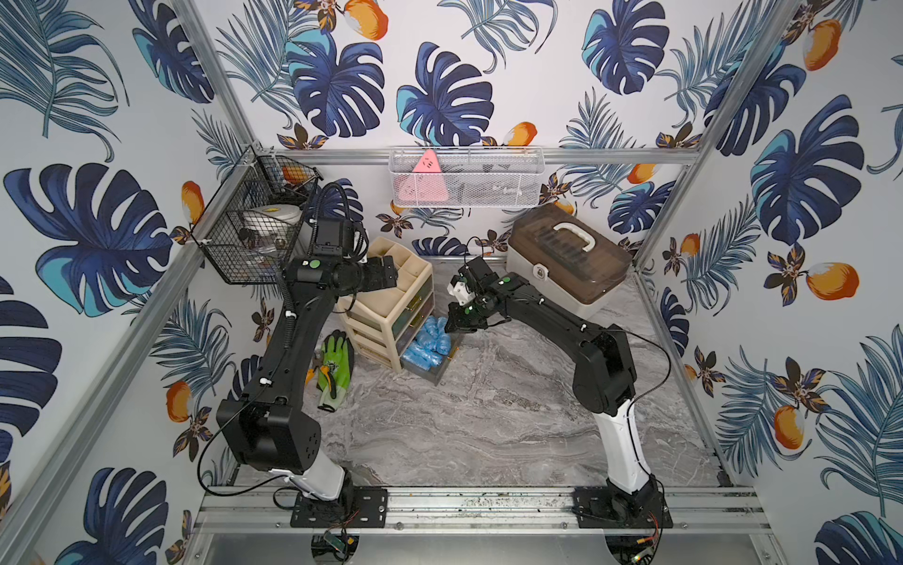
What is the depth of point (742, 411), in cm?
82.7
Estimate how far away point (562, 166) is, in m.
1.006
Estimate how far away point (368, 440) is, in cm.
85.6
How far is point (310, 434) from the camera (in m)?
0.482
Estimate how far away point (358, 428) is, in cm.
87.5
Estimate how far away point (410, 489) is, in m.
0.791
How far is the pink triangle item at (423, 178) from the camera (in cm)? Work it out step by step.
True size ≈ 11.9 cm
Edge pixels: (423, 154), (423, 201)
Size in the image = 201 - 154 = 47 px
Focal length ≈ 350 px
Depth = focal length × true size / size in the image = 350 × 11.9 / 47 = 88.6 cm
